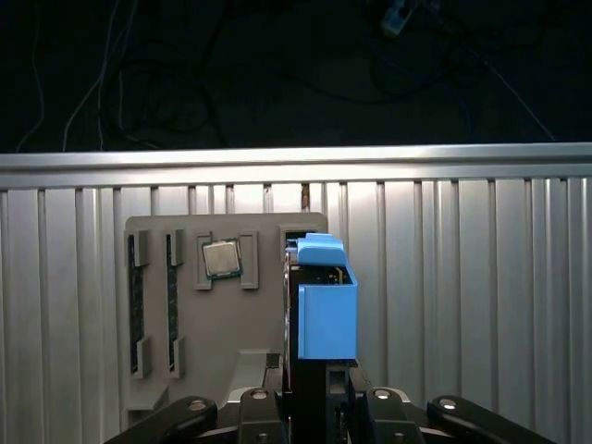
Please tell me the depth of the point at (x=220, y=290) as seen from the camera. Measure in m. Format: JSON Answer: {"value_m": 0.376}
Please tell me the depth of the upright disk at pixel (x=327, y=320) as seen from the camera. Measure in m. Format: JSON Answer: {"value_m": 0.117}
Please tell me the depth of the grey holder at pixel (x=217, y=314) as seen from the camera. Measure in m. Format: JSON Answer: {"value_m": 0.376}
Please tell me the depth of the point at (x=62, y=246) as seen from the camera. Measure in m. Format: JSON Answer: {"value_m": 0.382}
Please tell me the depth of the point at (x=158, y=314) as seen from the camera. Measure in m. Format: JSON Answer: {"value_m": 0.373}
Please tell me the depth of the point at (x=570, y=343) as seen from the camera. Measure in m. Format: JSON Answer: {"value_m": 0.390}
